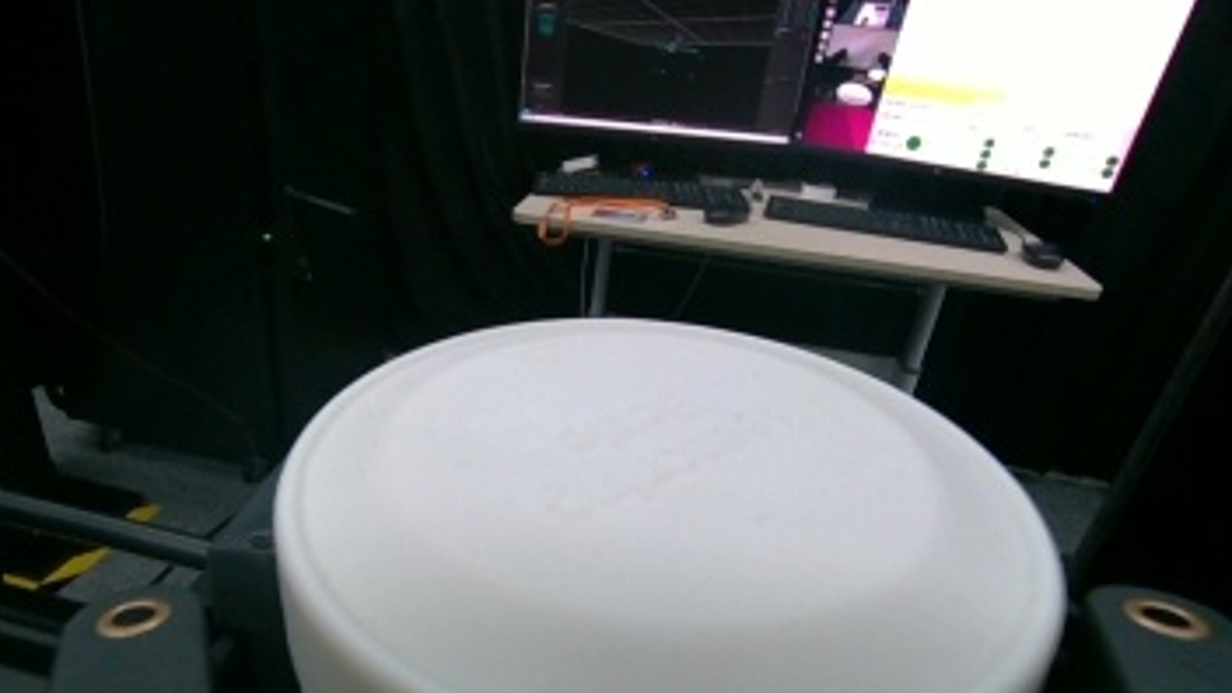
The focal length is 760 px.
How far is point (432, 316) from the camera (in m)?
2.299
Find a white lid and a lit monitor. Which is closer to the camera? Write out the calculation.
White lid: at (666, 502), depth ≈ 7.4 cm
Lit monitor: at (855, 75), depth ≈ 150.9 cm
Depths: 7.4 < 150.9
Closer to the camera: white lid
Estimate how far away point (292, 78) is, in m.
1.433
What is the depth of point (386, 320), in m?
2.309
